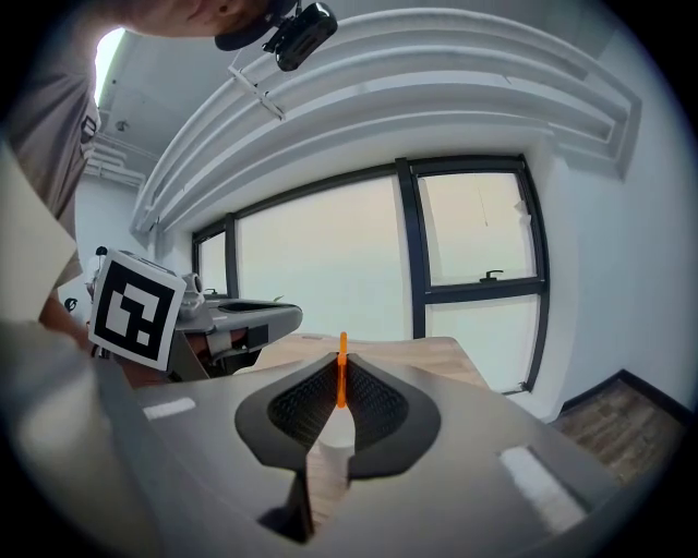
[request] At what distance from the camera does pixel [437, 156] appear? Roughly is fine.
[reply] 847 mm
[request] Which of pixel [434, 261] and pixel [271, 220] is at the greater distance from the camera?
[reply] pixel [271, 220]
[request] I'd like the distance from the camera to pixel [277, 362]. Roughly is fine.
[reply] 563 mm
